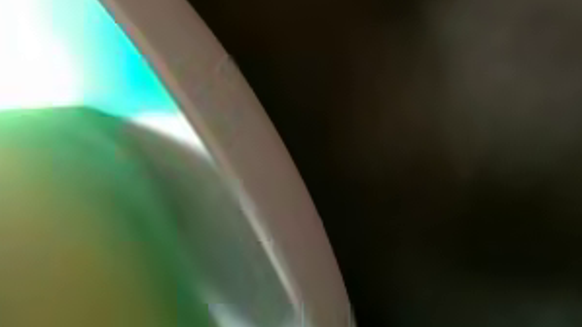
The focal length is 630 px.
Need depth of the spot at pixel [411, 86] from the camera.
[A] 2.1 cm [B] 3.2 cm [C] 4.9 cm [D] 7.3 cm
[D]
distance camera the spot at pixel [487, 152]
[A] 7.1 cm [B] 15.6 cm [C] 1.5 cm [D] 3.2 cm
[A]
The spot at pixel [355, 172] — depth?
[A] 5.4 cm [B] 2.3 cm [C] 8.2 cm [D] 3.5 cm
[C]
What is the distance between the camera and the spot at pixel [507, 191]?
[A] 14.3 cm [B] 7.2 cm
[B]
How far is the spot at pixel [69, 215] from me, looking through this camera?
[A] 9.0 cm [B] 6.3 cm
[A]
